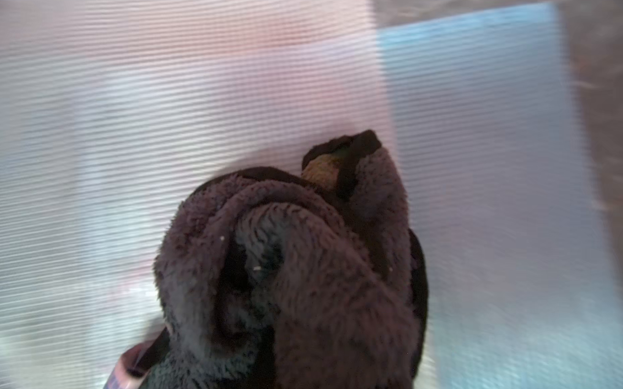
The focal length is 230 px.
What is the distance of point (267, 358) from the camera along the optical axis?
0.064m

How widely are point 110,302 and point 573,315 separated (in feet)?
0.698

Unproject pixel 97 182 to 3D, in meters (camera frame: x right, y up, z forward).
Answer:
(-0.102, 0.006, 0.106)

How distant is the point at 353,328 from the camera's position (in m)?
0.052

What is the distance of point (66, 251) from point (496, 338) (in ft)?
0.664

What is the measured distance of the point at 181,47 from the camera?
11.1cm

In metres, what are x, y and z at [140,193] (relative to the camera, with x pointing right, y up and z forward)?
(-0.081, 0.001, 0.105)

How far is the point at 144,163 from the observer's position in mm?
106

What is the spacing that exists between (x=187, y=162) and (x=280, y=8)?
8.6 centimetres

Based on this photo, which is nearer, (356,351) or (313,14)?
(356,351)

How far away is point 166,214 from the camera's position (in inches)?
4.12

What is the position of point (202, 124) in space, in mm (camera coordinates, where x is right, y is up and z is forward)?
(-53, 32, 108)

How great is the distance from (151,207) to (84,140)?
0.046 meters

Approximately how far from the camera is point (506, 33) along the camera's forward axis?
0.379 feet

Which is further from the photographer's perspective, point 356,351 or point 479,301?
point 479,301

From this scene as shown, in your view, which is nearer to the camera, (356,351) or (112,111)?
(356,351)

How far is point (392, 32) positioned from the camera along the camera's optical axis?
0.375ft

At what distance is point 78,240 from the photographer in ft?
0.342

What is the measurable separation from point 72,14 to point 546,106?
0.244 m

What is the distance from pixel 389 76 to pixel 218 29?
8.9 centimetres

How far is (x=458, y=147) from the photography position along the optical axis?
0.364 ft
